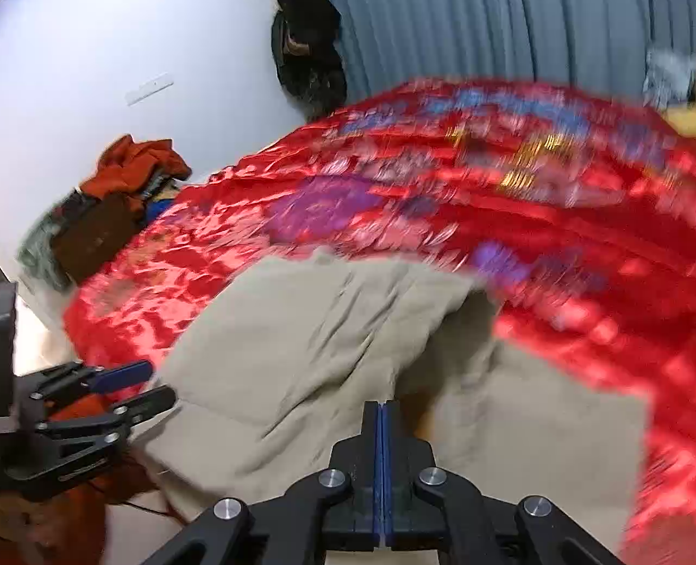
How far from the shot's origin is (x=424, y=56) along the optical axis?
6.614 ft

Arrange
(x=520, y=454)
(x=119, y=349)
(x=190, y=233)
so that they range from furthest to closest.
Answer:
(x=190, y=233) → (x=119, y=349) → (x=520, y=454)

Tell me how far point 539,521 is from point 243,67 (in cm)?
268.7

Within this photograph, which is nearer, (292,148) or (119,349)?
(119,349)

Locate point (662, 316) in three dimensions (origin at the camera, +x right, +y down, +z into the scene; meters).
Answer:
(0.274, 0.019, 0.194)

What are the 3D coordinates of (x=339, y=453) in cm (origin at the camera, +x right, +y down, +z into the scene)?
(-0.3, 5.3, 9.4)

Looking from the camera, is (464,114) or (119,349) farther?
(464,114)

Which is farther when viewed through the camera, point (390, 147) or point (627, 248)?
point (390, 147)

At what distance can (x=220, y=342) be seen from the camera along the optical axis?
24.8cm

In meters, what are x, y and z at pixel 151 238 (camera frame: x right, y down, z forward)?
(-0.420, -0.105, 0.623)

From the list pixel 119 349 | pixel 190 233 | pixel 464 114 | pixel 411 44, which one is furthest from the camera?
pixel 411 44

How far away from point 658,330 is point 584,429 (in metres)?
0.134

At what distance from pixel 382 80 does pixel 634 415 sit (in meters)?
2.800

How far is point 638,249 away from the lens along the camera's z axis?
10.40 inches

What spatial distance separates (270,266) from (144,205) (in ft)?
4.883

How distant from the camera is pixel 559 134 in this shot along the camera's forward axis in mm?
562

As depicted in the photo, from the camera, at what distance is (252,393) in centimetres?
20.2

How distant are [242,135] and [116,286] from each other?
2061 millimetres

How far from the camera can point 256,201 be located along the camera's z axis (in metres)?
0.559

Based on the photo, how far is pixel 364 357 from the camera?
186mm

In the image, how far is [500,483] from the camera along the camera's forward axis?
5.56 inches

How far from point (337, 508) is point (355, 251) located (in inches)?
12.34

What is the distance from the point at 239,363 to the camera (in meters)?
0.226
